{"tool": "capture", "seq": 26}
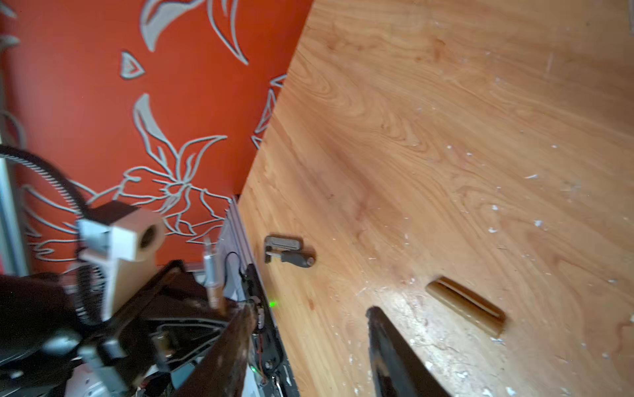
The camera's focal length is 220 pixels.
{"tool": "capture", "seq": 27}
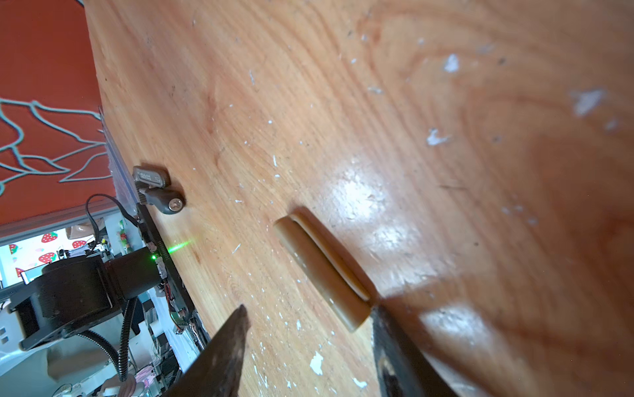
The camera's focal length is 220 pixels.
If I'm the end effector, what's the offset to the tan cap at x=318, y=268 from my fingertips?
0.5 centimetres to the right; 1.3 centimetres up; 1.3 centimetres forward.
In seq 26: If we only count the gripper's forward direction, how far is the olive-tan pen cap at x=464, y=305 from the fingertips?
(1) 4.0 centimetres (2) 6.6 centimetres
2
